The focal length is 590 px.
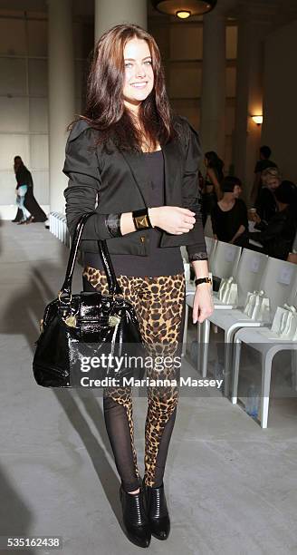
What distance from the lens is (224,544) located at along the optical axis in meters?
2.19

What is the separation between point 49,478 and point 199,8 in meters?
9.85

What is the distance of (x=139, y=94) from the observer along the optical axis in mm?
1819

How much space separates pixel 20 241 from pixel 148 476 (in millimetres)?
10517

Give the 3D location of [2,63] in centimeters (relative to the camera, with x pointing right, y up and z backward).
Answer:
(-422, 616, -1702)

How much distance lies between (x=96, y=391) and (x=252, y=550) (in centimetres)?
178

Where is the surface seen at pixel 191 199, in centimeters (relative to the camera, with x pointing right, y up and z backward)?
(15, 27, -201)

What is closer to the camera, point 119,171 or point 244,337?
point 119,171

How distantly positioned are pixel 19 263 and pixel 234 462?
22.1ft

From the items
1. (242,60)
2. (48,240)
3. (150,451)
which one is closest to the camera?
(150,451)

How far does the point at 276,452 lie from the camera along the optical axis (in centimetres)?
296

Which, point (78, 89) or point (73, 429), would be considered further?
point (78, 89)

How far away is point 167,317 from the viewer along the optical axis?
1991 mm

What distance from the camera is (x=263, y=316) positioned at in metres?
3.92

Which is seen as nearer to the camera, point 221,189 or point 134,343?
point 134,343

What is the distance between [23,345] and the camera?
15.6ft

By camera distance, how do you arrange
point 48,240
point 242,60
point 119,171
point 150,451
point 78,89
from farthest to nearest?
1. point 78,89
2. point 242,60
3. point 48,240
4. point 150,451
5. point 119,171

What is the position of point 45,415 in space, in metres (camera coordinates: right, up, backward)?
(-0.59, -0.79, -3.38)

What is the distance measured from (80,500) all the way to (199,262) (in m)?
1.17

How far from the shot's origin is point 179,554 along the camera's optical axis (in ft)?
6.96

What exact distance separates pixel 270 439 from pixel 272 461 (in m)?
0.26

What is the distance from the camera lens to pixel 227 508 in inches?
95.8

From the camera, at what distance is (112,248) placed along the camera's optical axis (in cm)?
187
